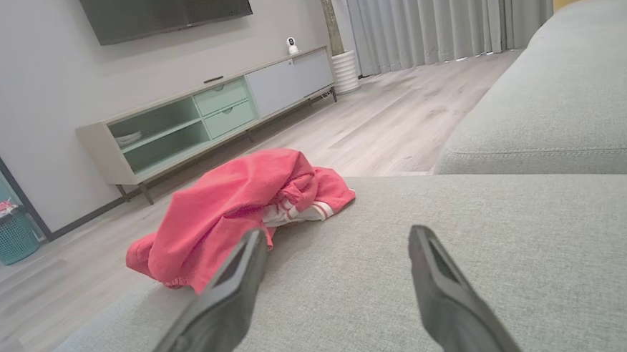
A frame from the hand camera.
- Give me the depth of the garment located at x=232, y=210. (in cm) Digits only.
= 33.7
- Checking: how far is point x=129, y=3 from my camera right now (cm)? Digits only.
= 223.1
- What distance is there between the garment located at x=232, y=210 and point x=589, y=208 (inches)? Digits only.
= 12.5
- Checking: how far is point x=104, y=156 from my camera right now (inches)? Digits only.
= 80.1
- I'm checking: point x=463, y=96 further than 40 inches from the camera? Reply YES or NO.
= YES
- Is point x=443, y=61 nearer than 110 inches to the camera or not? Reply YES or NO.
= NO
